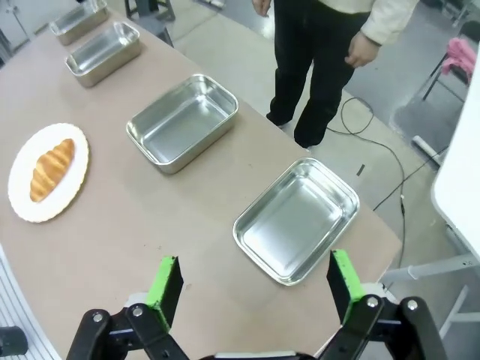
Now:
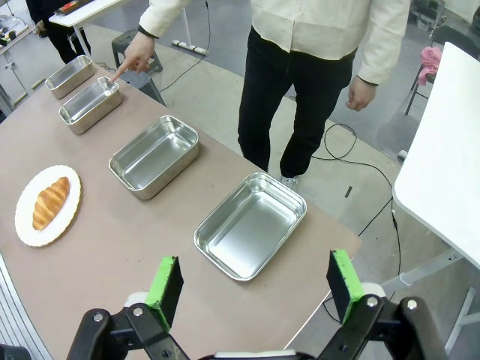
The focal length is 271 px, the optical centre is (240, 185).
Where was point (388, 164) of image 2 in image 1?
[402, 147]
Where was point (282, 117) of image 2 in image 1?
hidden
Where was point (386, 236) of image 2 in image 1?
[392, 221]
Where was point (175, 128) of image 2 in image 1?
[207, 89]
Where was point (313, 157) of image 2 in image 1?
[329, 128]
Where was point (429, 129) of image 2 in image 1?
[467, 130]
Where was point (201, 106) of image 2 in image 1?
[214, 62]
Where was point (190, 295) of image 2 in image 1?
[220, 292]
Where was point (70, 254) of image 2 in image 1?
[75, 234]
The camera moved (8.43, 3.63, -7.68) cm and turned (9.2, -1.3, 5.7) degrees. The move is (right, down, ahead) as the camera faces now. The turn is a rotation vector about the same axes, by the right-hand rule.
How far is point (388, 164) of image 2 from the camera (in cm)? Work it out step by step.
In image 1: (402, 147)
Lens distortion: too large to triangulate
Depth ≈ 164.0 cm
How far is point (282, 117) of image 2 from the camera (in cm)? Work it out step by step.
In image 1: hidden, so can't triangulate
Depth ≈ 190.6 cm
